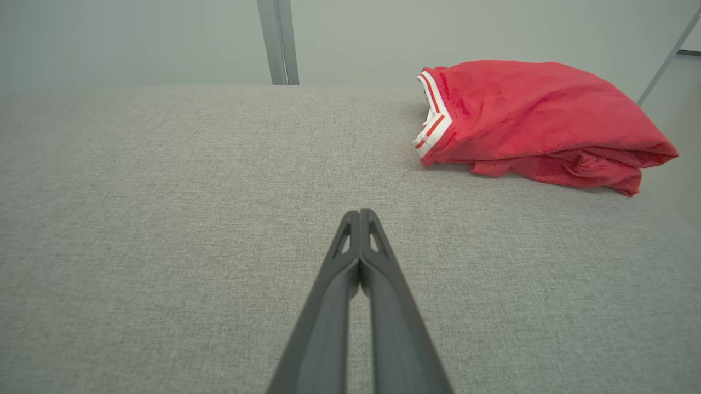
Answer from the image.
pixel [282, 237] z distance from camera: 0.20 m
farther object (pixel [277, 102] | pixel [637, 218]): pixel [277, 102]
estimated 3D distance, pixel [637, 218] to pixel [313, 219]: 0.29 m
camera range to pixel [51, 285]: 0.17 m
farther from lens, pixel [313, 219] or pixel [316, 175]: pixel [316, 175]
